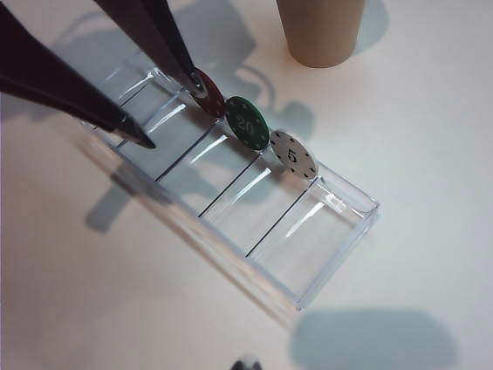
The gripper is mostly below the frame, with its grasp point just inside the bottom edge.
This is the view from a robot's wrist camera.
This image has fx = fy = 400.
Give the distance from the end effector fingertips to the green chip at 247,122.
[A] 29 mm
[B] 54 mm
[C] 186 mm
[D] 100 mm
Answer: C
